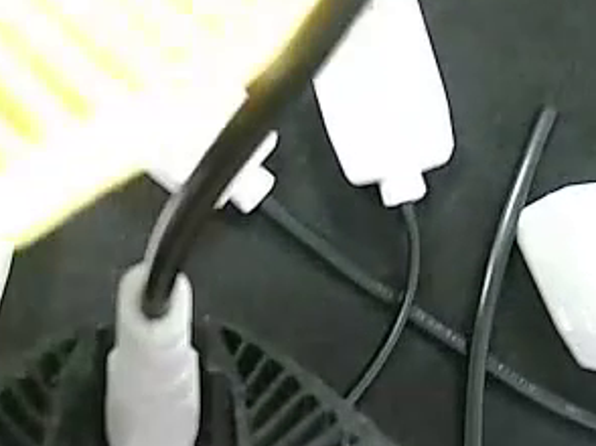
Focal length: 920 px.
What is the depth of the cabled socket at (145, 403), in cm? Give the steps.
Physical span ≈ 1.3 cm
Opposite edges: (104, 403), (199, 403)
Span in pixels = 199 - 104 = 95 px
Distance from the camera = focal length * physical span / span in pixels = 920 * 1.3 / 95 = 12.6 cm
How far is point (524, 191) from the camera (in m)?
0.26
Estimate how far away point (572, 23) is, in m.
0.27
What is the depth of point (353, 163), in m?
0.24
